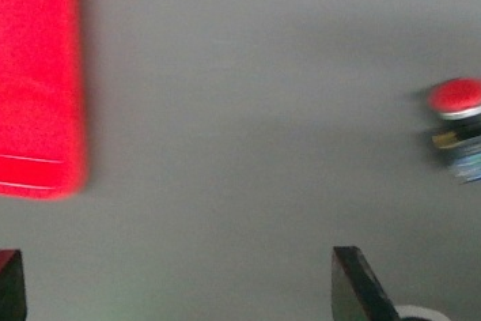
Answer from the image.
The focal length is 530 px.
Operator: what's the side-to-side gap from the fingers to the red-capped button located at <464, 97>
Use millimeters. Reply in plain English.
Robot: Lining my fingers up with the red-capped button located at <464, 97> takes a sideways move of 203 millimeters right.
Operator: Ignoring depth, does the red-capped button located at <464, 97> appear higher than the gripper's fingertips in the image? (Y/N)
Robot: Y.
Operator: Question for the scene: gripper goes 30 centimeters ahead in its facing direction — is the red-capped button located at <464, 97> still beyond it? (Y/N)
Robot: N
